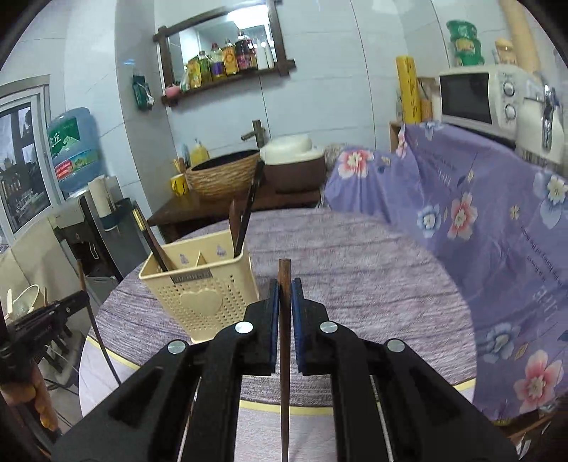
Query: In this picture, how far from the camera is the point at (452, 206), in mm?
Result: 591 millimeters from the camera.
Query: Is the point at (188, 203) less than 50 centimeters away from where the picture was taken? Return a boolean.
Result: False
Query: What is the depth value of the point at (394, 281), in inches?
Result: 13.7 inches from the camera.
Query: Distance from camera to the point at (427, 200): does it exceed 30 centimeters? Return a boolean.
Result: True
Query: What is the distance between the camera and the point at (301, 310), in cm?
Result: It's roughly 8.7 centimeters from the lens.
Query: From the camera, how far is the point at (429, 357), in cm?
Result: Approximately 20.8 centimeters.
